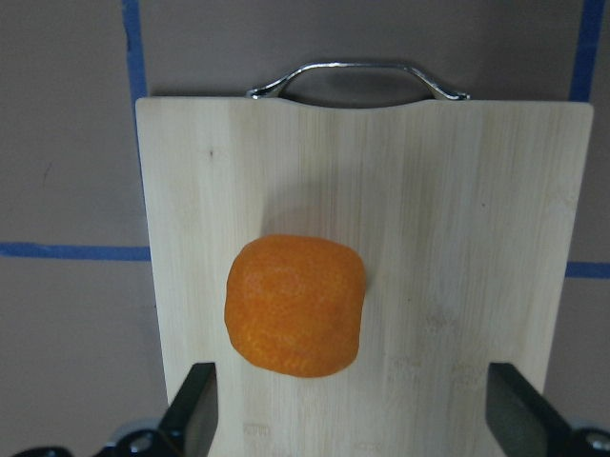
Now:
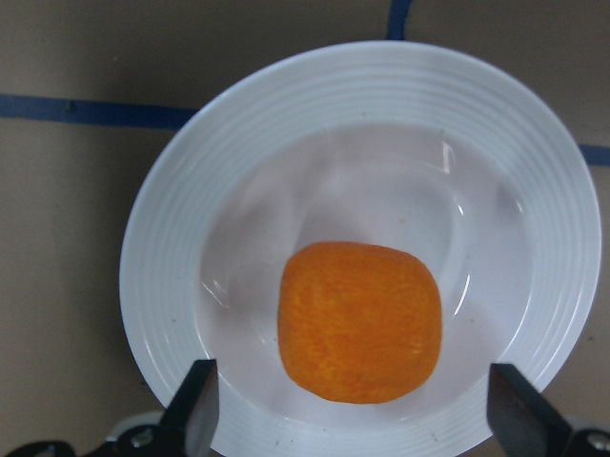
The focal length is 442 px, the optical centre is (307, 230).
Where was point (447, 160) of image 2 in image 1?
out of view
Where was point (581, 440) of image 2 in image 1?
on the gripper
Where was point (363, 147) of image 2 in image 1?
out of view
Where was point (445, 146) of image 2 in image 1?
out of view
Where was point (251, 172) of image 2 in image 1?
out of view
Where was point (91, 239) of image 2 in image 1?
out of view
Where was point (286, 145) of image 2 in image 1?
out of view
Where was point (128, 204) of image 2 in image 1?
out of view
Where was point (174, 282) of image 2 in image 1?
out of view
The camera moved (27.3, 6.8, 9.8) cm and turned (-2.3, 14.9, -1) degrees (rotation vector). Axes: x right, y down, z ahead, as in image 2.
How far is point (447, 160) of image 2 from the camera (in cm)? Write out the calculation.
Same point in image 1: out of view, so can't triangulate
Depth ≈ 19.8 cm
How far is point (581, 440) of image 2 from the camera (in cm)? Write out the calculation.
Same point in image 1: it moves with the camera, so can't triangulate
Depth ≈ 10.3 cm
